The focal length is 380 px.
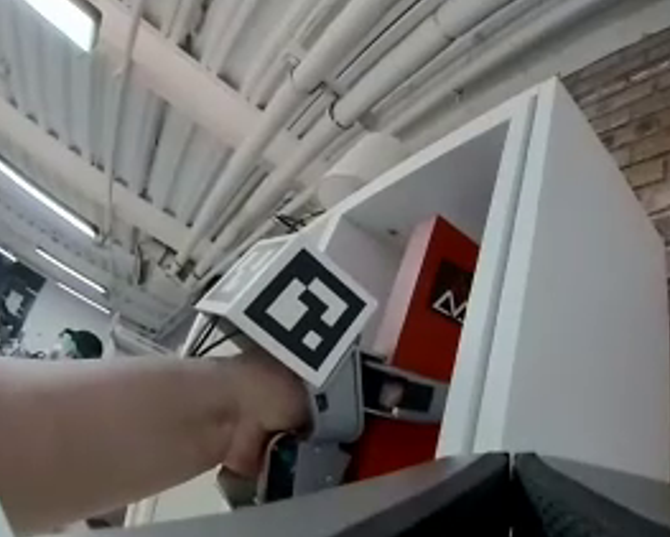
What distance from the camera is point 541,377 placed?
0.154 metres

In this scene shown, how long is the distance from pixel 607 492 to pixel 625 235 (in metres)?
0.265

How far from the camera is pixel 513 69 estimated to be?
0.938 m

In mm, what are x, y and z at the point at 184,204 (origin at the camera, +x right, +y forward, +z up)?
(-1239, 3350, 503)

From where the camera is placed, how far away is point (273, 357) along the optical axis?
9.73 inches

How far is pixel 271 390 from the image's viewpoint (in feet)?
0.792

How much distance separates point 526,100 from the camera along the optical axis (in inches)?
9.62

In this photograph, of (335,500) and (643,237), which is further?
(643,237)

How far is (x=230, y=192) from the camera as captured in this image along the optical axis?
1989 mm

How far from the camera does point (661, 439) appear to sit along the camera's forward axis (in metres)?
0.216

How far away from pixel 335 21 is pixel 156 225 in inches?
121.92

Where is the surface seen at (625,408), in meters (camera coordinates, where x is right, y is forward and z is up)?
(0.180, 0.192, -0.096)

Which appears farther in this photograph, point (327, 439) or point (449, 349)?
point (449, 349)

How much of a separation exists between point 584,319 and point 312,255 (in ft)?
0.546

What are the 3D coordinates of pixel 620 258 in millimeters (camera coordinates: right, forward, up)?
(208, 233, 8)

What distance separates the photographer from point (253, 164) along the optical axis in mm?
1707

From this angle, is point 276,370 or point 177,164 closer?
point 276,370

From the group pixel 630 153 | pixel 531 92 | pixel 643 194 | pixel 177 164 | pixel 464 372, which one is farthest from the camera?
pixel 177 164

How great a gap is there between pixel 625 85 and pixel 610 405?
0.718 metres

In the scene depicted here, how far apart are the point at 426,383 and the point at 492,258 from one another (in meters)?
0.113

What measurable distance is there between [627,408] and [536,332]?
0.400ft

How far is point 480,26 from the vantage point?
79.5 centimetres

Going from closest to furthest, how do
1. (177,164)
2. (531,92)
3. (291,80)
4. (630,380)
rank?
(630,380) → (531,92) → (291,80) → (177,164)
